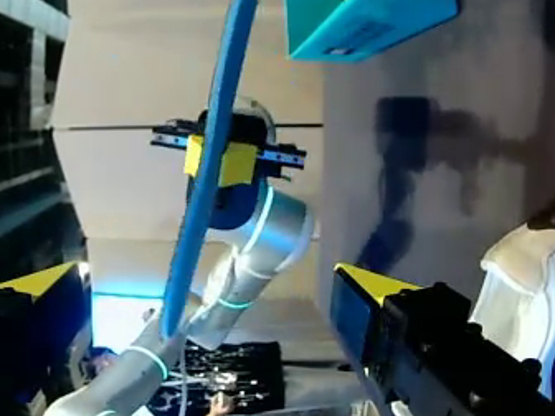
Question: Which object has the greater depth, the spot at pixel column 260, row 27 or the spot at pixel column 341, row 60?
Answer: spot at pixel column 260, row 27

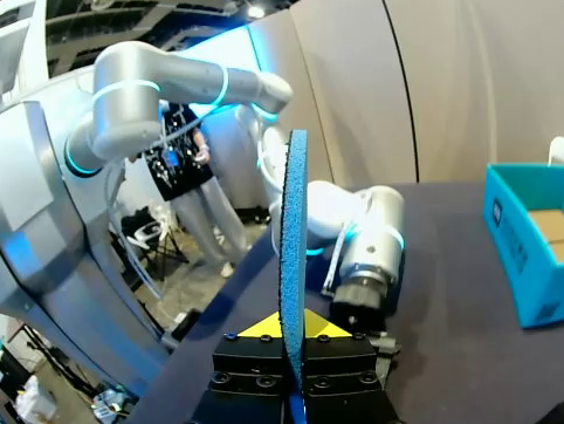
Question: Which object has the greater depth, the spot at pixel column 247, row 398 or the spot at pixel column 221, row 237?
Answer: spot at pixel column 221, row 237

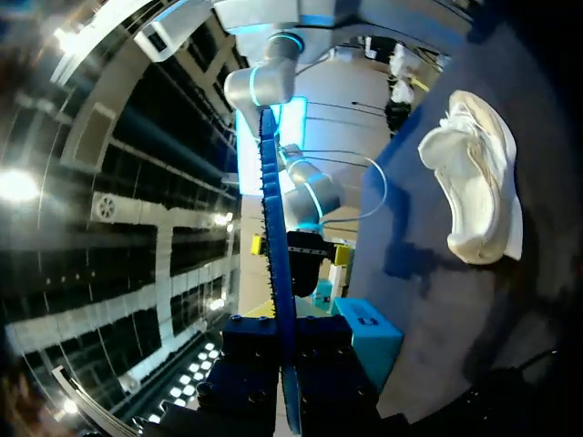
Question: Which object has the greater depth, the spot at pixel column 384, row 309 or the spot at pixel column 248, row 278?
Answer: spot at pixel column 248, row 278

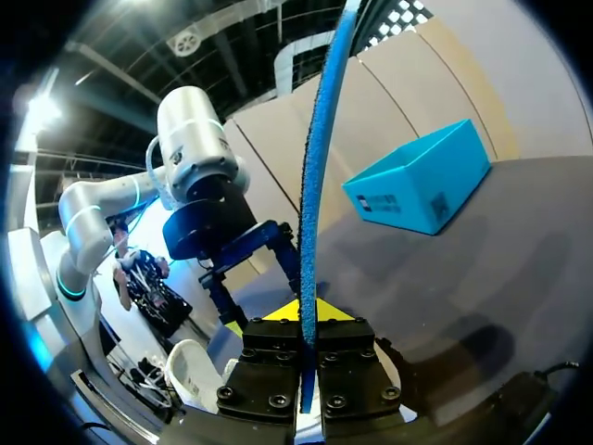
Question: Which object has the greater depth, the spot at pixel column 276, row 95 or the spot at pixel column 214, row 76?
Answer: spot at pixel column 276, row 95

